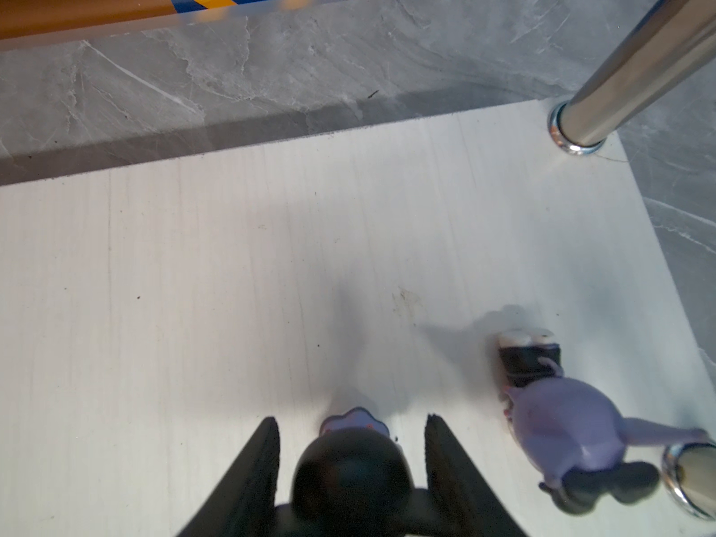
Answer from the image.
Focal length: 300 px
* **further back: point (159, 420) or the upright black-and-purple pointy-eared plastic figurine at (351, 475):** point (159, 420)
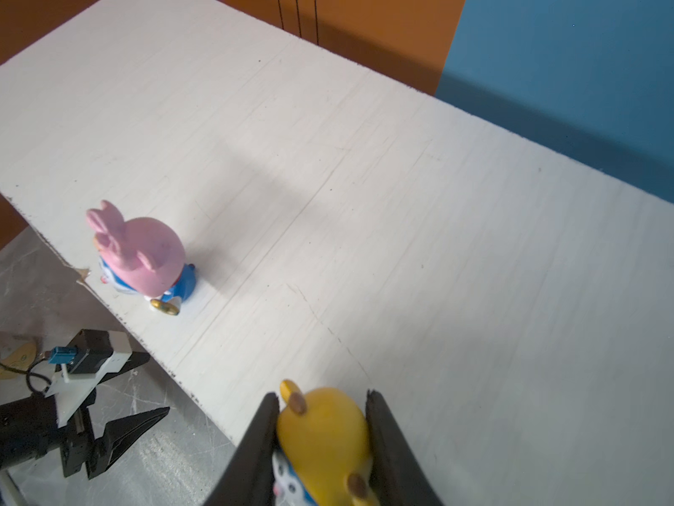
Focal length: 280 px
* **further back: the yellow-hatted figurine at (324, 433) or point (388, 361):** point (388, 361)
